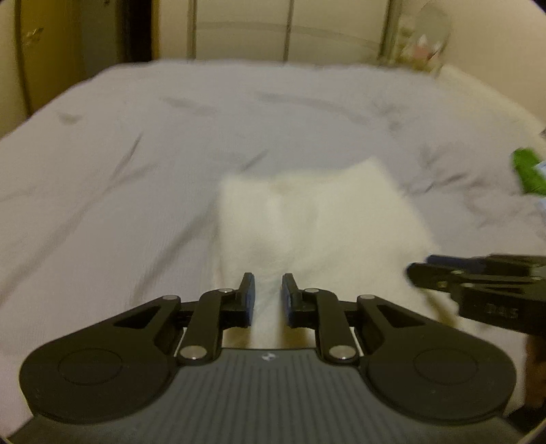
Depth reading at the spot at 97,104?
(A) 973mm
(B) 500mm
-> (B) 500mm
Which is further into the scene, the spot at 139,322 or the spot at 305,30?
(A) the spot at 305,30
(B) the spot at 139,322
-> (A) the spot at 305,30
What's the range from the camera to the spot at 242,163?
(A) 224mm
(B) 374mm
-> (B) 374mm
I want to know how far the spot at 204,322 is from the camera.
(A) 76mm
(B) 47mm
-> (A) 76mm
